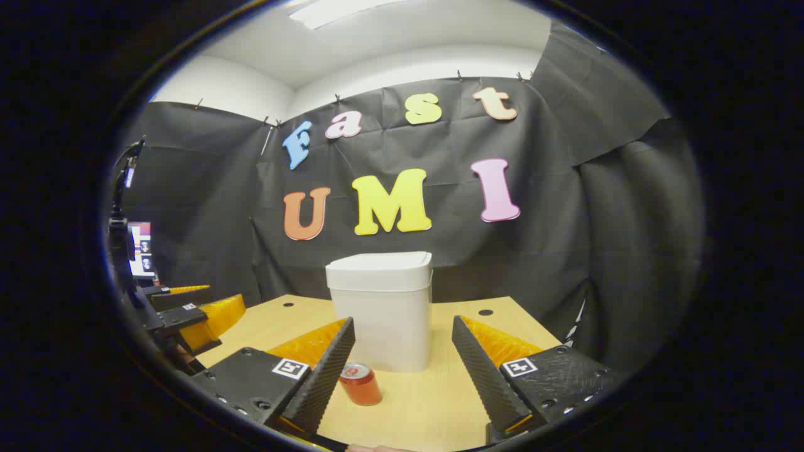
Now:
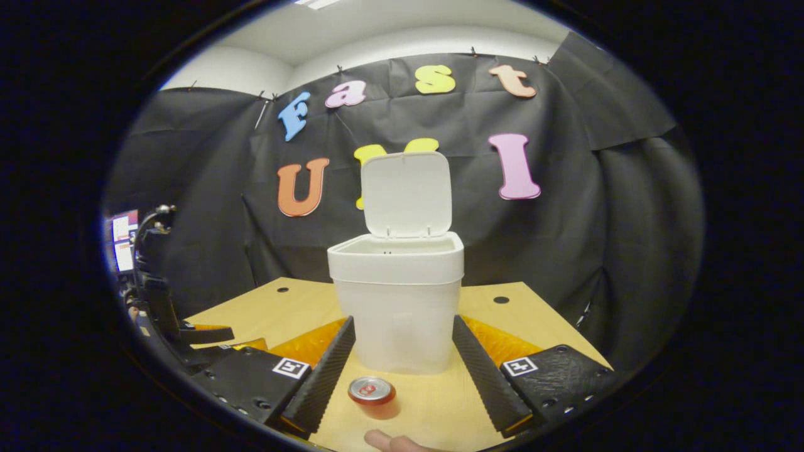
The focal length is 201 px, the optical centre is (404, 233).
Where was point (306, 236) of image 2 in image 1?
[310, 258]
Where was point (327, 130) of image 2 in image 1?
[328, 161]
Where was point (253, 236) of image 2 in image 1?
[260, 256]
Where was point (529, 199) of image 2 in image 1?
[509, 220]
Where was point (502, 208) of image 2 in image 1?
[484, 230]
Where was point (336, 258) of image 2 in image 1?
[332, 271]
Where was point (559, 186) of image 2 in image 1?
[540, 205]
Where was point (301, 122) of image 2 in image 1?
[304, 151]
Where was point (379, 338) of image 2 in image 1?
[367, 337]
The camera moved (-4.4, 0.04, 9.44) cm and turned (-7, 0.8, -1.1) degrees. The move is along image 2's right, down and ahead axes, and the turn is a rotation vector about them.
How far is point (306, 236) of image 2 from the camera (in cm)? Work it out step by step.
In image 1: (310, 258)
Lens distortion: too large to triangulate
Estimated depth ≈ 84.8 cm
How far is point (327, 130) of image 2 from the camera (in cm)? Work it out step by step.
In image 1: (328, 161)
Lens distortion: too large to triangulate
Estimated depth ≈ 80.7 cm
